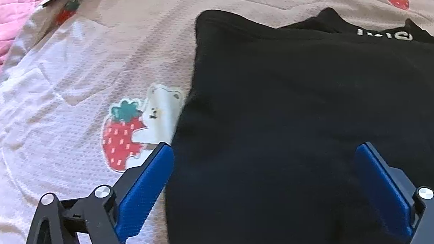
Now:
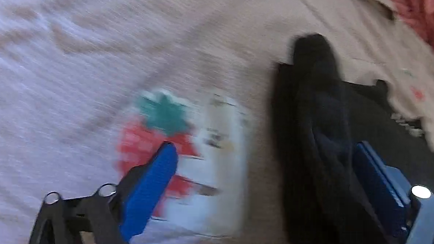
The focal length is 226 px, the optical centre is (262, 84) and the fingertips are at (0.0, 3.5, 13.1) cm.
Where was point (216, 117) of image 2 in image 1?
[153, 99]
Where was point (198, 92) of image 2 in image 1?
[142, 91]
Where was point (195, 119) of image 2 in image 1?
[143, 106]
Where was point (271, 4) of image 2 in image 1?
[193, 13]
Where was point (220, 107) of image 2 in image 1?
[154, 92]
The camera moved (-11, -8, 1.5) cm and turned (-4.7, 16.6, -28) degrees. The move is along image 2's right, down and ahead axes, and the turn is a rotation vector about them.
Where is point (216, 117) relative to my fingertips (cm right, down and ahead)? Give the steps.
Same point in image 1: (153, 99)
Lens distortion: too large to triangulate
Depth by eye ≈ 13.8 cm
Right of the camera = (x - centre x) · depth / focal length = (216 - 262) · 13.8 / 226 = -2.8 cm
Down from the camera = (y - centre y) · depth / focal length = (117 - 84) · 13.8 / 226 = 2.0 cm
From the fingertips = (right, down, depth) - fingertips = (-2.8, 2.0, 13.8) - (0.0, 3.5, 13.1) = (-2.8, -1.5, 0.7) cm
If I closed now, would that point be between the fingertips? maybe
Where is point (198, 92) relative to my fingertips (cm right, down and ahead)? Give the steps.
Same point in image 1: (142, 91)
Lens distortion: too large to triangulate
Depth by eye ≈ 13.9 cm
Right of the camera ≈ -4.1 cm
Down from the camera ≈ 0.5 cm
From the fingertips = (right, down, depth) - fingertips = (-4.1, 0.5, 13.9) - (0.0, 3.5, 13.1) = (-4.1, -3.0, 0.8) cm
If I closed now, would that point be between the fingertips? no
